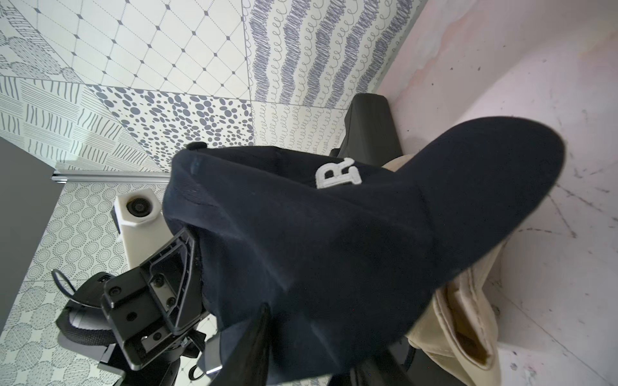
How far does the point at (550, 373) sit from the point at (561, 215)?
Options: 9.1in | 1.1in | 2.2in | 4.5in
4.5in
Guess how far the point at (177, 137) is from the lens.
Options: 24.6in | 43.2in
24.6in
Distance of the point at (270, 312) relative to the point at (177, 137)?
Options: 48.4in | 7.8in | 14.4in | 26.4in
26.4in
Between the point at (550, 373) and the point at (270, 312), which is further from where the shot was taken?
Options: the point at (550, 373) | the point at (270, 312)
the point at (550, 373)
What's the camera depth reading for the point at (532, 255)?
Options: 3.5in | 6.9in
6.9in
Would you say the point at (360, 70) or the point at (561, 215) is farther from the camera?
Options: the point at (360, 70) | the point at (561, 215)
the point at (360, 70)
Can you tell how far the point at (162, 173) is from the camera?
Options: 31.6in | 22.0in
31.6in
